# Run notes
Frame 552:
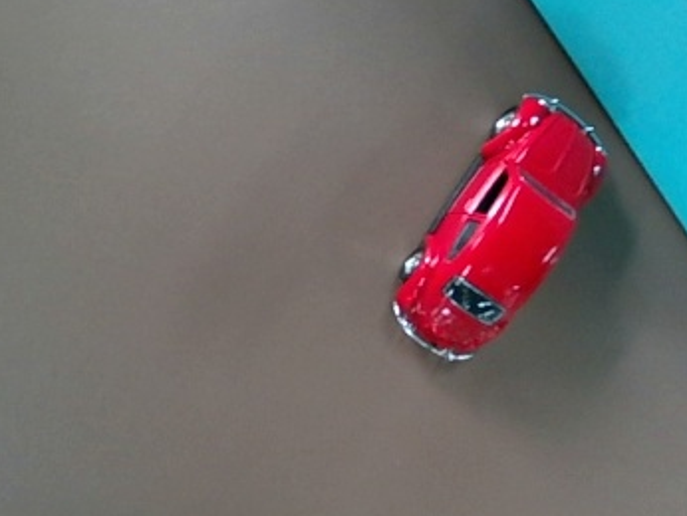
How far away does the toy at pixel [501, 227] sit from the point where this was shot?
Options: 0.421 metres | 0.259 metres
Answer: 0.259 metres
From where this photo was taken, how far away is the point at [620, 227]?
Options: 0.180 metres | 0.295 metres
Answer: 0.295 metres
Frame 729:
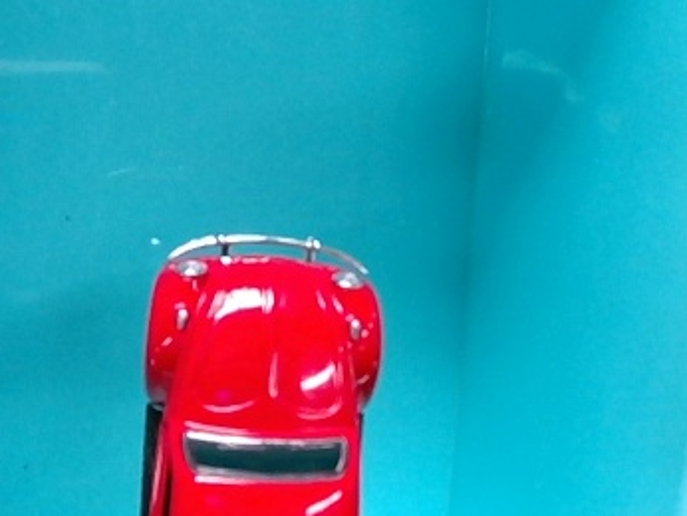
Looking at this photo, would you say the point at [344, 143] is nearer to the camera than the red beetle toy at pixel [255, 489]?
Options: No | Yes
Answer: No
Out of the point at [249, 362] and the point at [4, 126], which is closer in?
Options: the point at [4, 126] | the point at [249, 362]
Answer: the point at [249, 362]
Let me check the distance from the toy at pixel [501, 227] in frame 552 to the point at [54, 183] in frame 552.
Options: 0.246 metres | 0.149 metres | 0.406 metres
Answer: 0.149 metres
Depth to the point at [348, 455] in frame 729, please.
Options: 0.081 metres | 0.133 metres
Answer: 0.133 metres
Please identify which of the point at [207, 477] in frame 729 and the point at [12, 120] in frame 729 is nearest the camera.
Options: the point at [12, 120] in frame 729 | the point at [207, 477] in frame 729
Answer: the point at [207, 477] in frame 729
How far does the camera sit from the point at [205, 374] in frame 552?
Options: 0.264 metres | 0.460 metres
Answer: 0.264 metres
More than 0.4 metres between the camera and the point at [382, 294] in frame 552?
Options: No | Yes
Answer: No
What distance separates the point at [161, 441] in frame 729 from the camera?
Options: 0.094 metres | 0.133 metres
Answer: 0.133 metres
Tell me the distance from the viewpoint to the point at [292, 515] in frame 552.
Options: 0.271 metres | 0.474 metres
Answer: 0.271 metres
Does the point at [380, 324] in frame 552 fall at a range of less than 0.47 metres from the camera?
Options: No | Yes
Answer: Yes
